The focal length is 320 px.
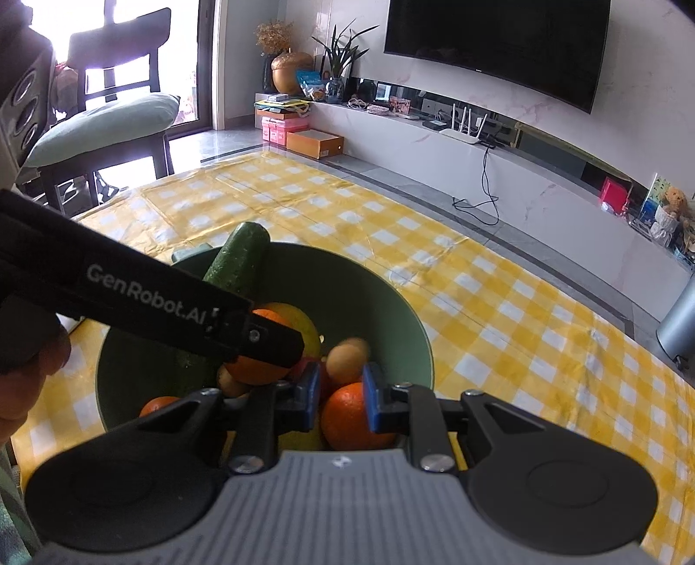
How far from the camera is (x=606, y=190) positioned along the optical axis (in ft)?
3.77

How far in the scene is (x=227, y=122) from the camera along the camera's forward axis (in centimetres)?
234.0

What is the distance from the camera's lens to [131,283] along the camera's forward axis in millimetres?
66

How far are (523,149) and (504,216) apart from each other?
1.430 ft

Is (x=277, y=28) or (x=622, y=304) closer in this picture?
(x=622, y=304)

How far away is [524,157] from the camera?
55.38 inches

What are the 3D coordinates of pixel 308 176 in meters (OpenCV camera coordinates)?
(-0.062, -0.208, 0.558)

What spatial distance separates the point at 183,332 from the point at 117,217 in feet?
1.54

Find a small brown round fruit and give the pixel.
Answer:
[345, 358]

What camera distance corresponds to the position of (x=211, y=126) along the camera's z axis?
2349mm

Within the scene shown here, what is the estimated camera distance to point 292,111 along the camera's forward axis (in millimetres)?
1879

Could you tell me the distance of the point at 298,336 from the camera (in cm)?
14.9

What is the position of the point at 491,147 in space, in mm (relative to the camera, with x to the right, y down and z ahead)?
(750, -729, 1406)

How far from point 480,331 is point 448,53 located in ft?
5.61

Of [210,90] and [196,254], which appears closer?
[196,254]

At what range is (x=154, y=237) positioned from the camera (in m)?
0.38

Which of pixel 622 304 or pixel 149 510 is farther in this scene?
pixel 622 304

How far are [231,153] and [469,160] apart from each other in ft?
4.70
